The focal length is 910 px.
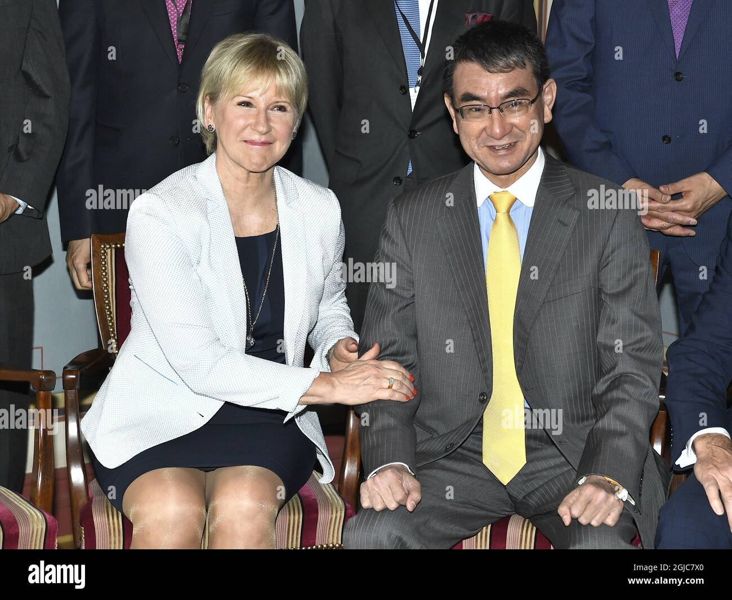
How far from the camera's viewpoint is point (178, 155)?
11.3 ft

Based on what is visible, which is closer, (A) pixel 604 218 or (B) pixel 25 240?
(A) pixel 604 218

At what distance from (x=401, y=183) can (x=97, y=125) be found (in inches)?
46.6

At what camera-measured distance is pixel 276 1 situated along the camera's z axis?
11.4 feet

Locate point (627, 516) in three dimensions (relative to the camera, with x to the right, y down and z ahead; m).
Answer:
(0.66, 0.55, 2.31)

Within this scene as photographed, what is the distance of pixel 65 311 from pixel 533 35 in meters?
2.60

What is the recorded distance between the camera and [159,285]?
2.58 metres

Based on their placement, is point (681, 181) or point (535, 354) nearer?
point (535, 354)

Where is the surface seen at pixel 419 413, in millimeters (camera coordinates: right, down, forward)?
(158, 335, 2680)

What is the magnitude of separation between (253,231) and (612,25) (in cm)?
147

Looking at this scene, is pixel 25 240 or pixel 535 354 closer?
pixel 535 354

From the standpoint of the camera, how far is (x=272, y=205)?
2.90m

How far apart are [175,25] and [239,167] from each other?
3.02 ft

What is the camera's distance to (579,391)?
100 inches

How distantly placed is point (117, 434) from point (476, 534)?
105 cm

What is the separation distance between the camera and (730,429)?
2559 mm

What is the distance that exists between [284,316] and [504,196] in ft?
2.50

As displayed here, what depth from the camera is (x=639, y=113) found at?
10.5 ft

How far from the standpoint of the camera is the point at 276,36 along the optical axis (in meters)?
3.35

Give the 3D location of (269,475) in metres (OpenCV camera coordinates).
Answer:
(-0.27, 0.49, 2.51)

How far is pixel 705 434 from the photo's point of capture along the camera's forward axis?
2453 mm
